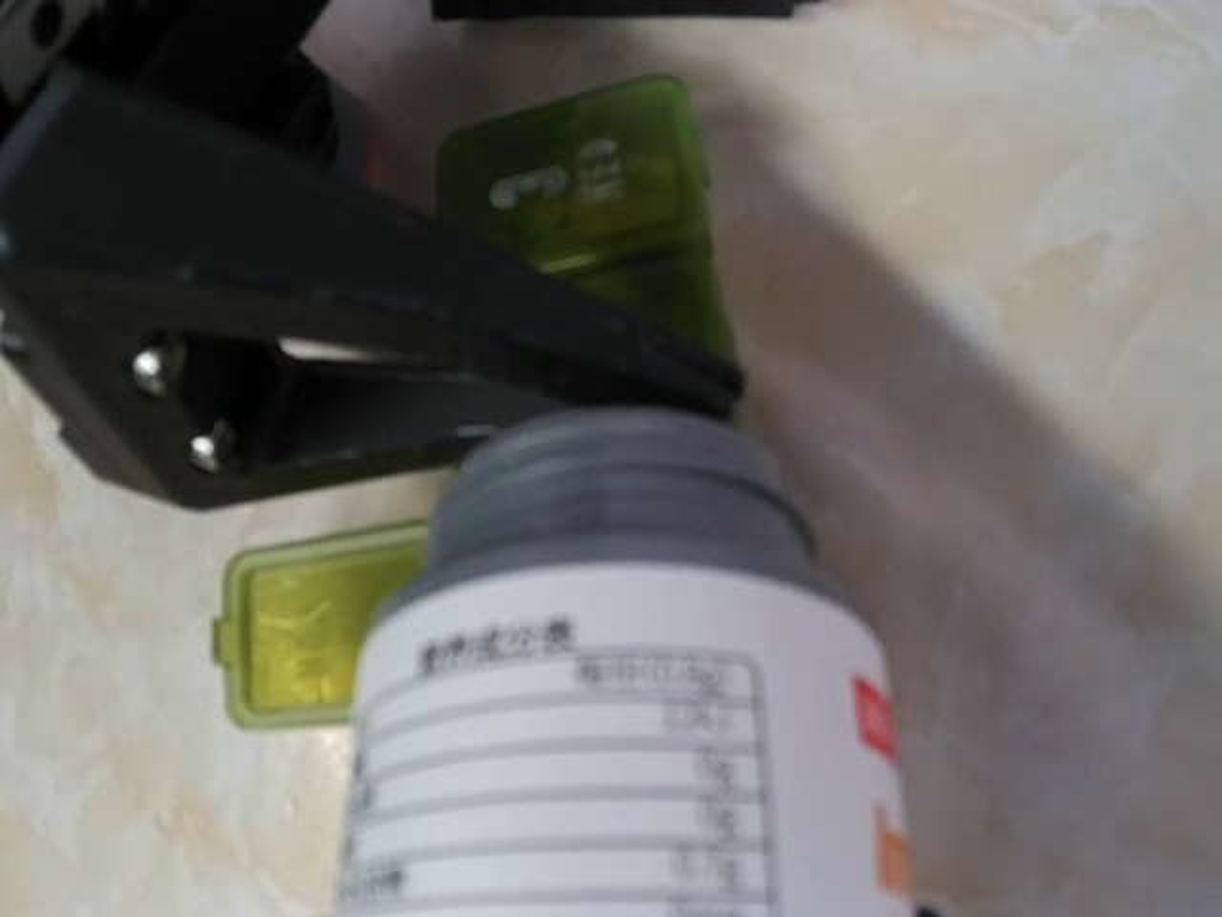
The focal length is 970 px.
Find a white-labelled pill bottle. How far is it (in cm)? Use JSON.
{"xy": [611, 705], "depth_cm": 6.6}
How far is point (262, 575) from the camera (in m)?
0.142
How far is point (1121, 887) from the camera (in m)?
0.116
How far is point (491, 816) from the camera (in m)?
0.064
